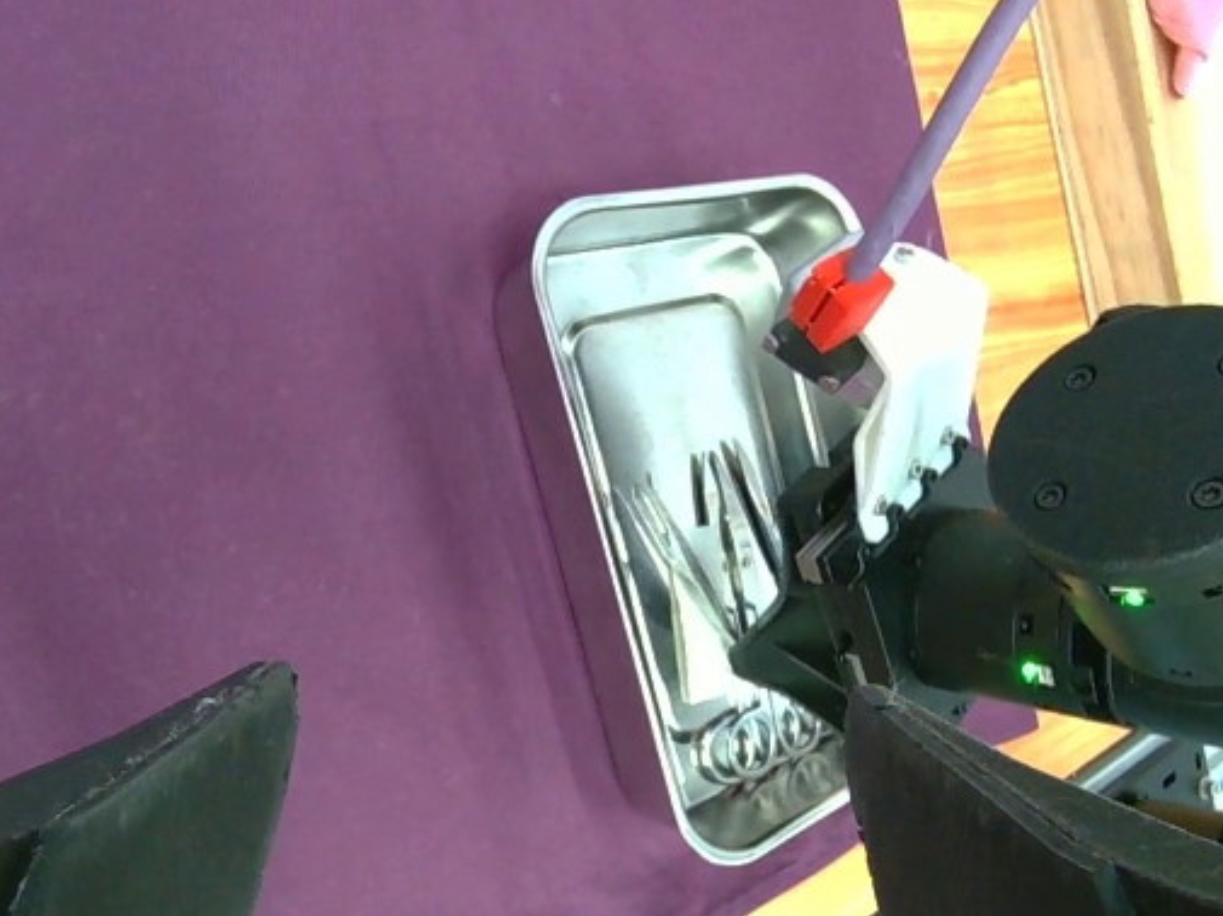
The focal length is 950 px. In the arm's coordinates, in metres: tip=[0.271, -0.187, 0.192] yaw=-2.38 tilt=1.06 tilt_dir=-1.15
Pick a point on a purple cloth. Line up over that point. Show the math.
Purple cloth: pixel (148, 415)
Going straight down, the gripper lands at: (289, 671)
Error right in the picture ~ -0.046 m
Error up in the picture ~ 0.076 m
Picture right, in the arm's axes = (cos(yaw), sin(yaw)) = (cos(-2.38), sin(-2.38)) = (-0.724, -0.690)
Picture up, in the arm's axes = (-sin(yaw), cos(yaw)) = (0.690, -0.724)
Move = error right * picture right + error up * picture up = -0.046 * (-0.724, -0.690) + 0.076 * (0.690, -0.724) = (0.086, -0.023) m
New position = tip + move = (0.271, -0.187) + (0.086, -0.023) = (0.357, -0.210) m
Length of the move = sqrt(0.086**2 + (-0.023)**2) = 0.089 m
Lined up to begin with (within 0.02 m)? 0.089 >= 0.02, so no
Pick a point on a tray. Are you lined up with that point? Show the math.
Tray: pixel (664, 427)
Going straight down, the gripper lands at: (289, 671)
Error right in the picture ~ 0.145 m
Error up in the picture ~ 0.100 m
Picture right, in the arm's axes = (cos(yaw), sin(yaw)) = (cos(-2.38), sin(-2.38)) = (-0.724, -0.690)
Picture up, in the arm's axes = (-sin(yaw), cos(yaw)) = (0.690, -0.724)
Move = error right * picture right + error up * picture up = 0.145 * (-0.724, -0.690) + 0.100 * (0.690, -0.724) = (-0.036, -0.172) m
New position = tip + move = (0.271, -0.187) + (-0.036, -0.172) = (0.235, -0.359) m
Length of the move = sqrt((-0.036)**2 + (-0.172)**2) = 0.176 m
Lined up (within 0.02 m)? 0.176 >= 0.02, so no
